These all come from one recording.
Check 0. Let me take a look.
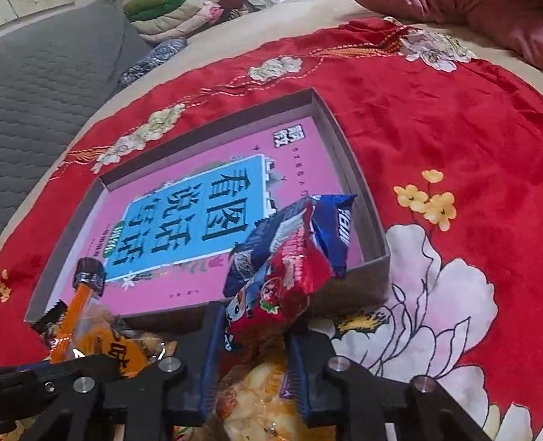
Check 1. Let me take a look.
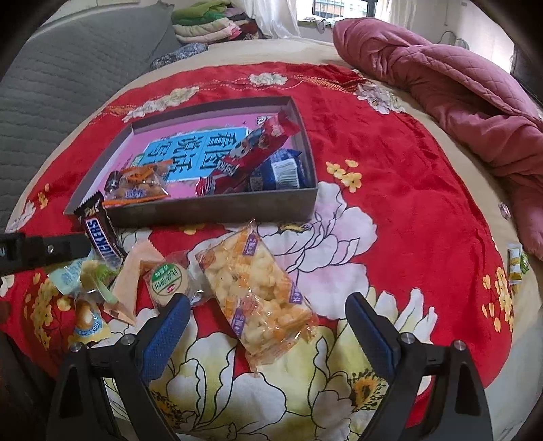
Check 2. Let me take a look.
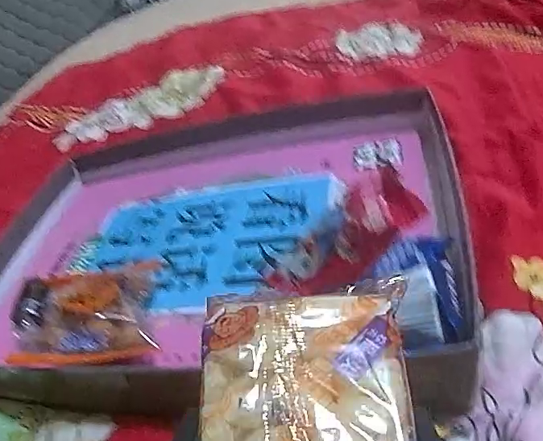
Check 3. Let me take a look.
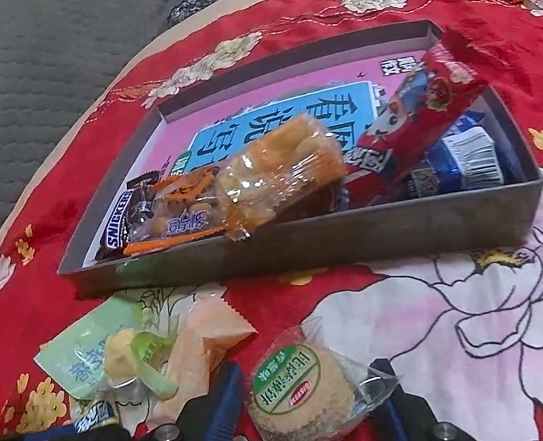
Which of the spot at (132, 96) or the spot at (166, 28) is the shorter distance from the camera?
spot at (132, 96)
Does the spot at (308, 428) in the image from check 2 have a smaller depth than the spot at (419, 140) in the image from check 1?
Yes
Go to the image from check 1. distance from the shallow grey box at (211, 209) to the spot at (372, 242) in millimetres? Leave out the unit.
138
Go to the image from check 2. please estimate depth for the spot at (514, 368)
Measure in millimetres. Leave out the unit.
167
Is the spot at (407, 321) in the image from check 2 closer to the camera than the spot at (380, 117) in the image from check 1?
Yes
